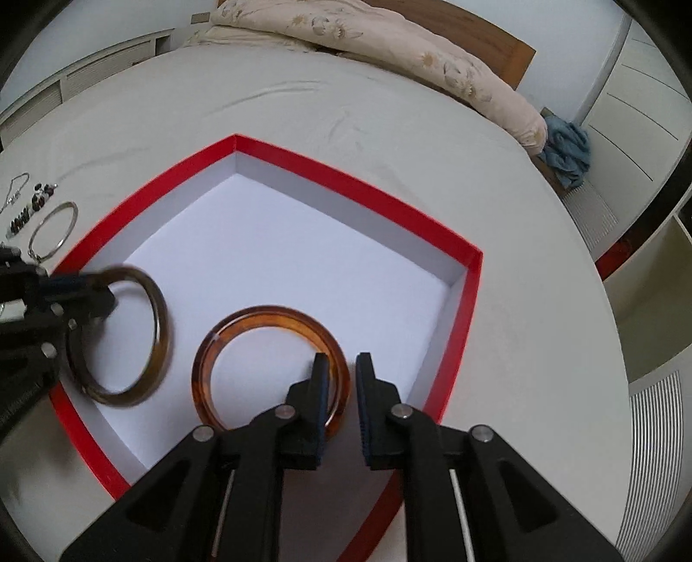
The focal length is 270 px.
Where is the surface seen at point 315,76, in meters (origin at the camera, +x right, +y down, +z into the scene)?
(-0.063, -0.499, 0.465)

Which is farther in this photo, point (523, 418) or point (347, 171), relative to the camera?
point (347, 171)

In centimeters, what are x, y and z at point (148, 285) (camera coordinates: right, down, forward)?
(-10.4, -0.3, 11.6)

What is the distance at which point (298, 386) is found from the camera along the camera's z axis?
0.090 m

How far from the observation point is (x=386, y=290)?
0.533 ft

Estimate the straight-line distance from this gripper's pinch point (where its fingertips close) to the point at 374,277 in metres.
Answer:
0.062

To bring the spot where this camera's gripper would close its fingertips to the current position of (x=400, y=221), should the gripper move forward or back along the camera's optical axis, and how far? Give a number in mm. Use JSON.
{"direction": "forward", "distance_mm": 32}

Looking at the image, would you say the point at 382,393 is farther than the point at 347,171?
No

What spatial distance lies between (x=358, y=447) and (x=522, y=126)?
3.767 feet

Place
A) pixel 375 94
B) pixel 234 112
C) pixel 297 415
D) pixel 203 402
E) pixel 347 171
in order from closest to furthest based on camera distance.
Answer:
pixel 297 415
pixel 203 402
pixel 347 171
pixel 234 112
pixel 375 94

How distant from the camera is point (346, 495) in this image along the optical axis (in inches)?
3.69

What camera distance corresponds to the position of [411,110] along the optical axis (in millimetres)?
452

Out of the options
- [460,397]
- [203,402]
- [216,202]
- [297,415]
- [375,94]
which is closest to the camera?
[297,415]

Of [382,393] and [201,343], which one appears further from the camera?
[201,343]

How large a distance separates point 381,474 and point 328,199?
0.552ft

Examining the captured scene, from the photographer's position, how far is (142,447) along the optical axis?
82mm

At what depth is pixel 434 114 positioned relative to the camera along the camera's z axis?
49.6cm

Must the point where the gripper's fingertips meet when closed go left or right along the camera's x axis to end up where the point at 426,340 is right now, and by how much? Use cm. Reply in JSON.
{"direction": "right", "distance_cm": 4.9}

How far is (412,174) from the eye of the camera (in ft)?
0.887

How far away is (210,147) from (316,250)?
112mm

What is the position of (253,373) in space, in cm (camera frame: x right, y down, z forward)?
(-4.1, 3.8, 11.4)

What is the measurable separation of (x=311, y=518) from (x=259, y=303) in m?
0.113

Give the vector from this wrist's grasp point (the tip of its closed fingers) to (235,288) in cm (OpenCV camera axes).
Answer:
(-6.1, -3.8, 1.1)

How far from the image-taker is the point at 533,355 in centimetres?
17.5

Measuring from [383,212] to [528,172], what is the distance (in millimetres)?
618

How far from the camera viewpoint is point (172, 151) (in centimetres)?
20.1

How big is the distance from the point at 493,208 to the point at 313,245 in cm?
25.7
